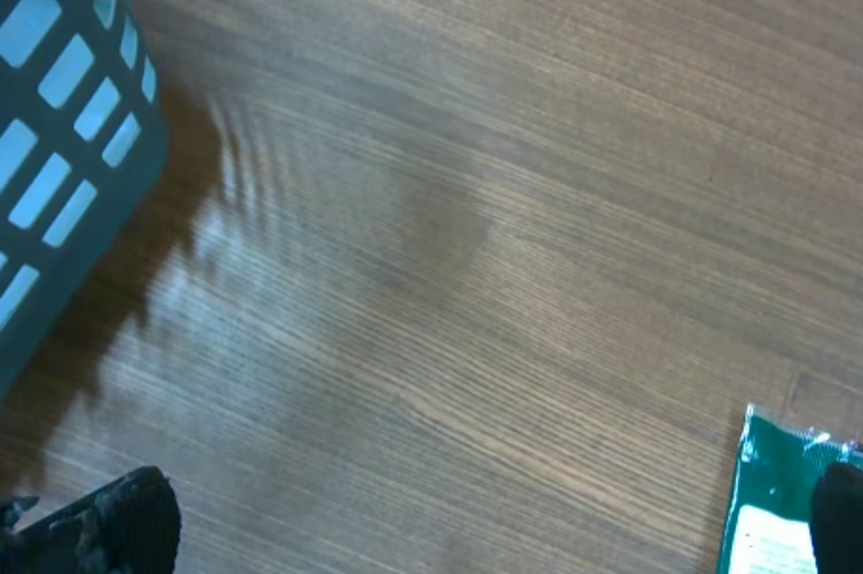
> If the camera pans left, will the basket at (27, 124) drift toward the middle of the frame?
Yes.
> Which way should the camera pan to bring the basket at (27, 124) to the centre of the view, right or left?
Left.
